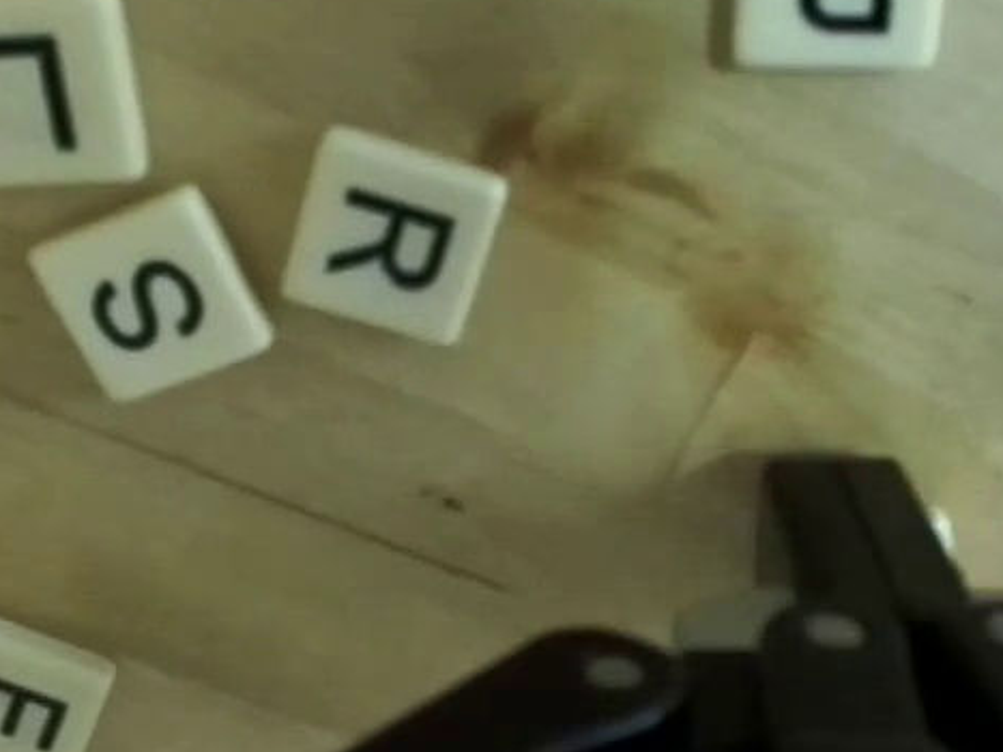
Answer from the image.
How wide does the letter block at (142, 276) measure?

about 0.7 inches

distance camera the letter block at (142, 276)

about 6.2 inches

